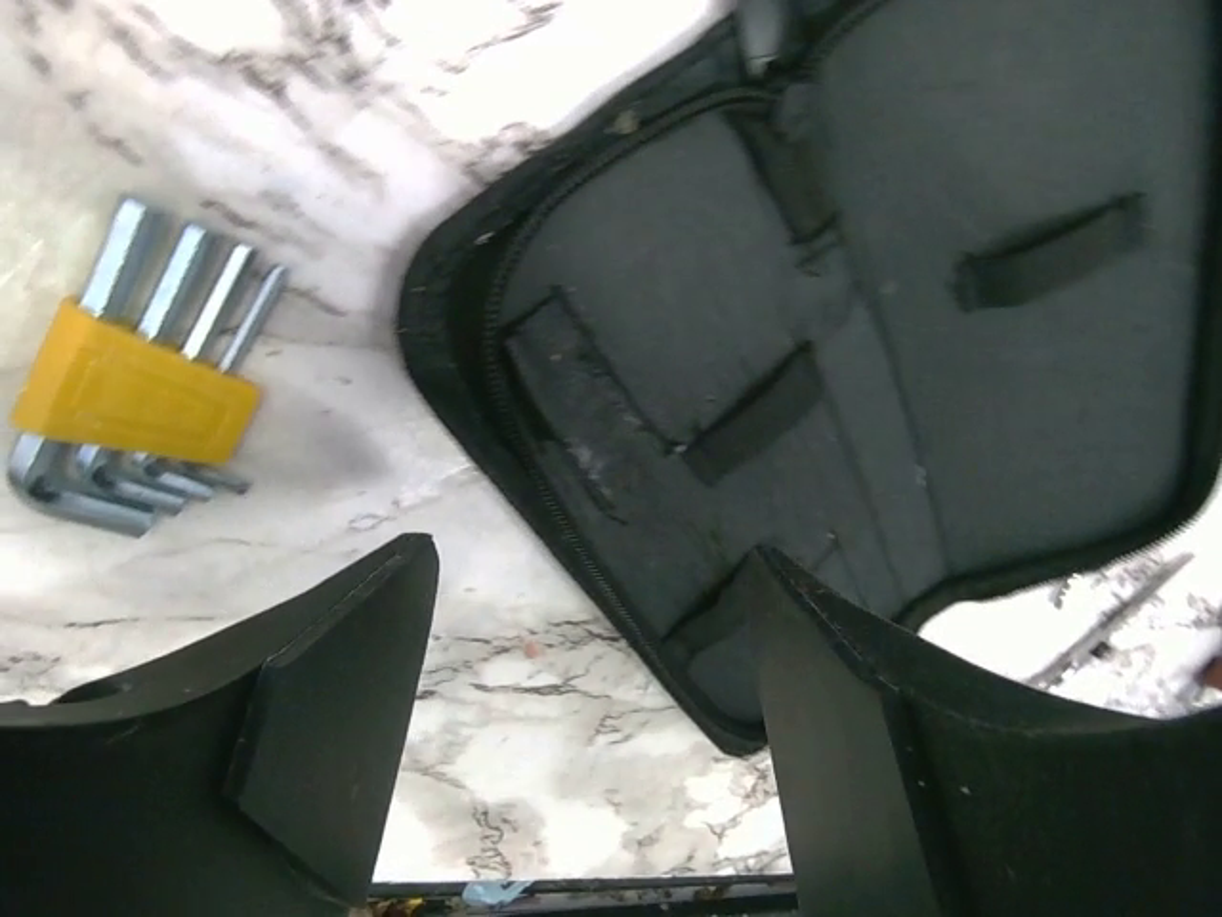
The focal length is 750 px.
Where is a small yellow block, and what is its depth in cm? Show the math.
Position in the image: (111, 390)
Opposite edges: (116, 448), (163, 346)
Size in the image = √((163 - 116)² + (448 - 346)²) = 112 px
True size ≈ 2.0 cm
Distance from the camera = focal length × true size / size in the image = 750 × 2.0 / 112 = 13.4 cm
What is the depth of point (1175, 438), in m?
0.23
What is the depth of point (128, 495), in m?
0.14
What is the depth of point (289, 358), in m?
0.14
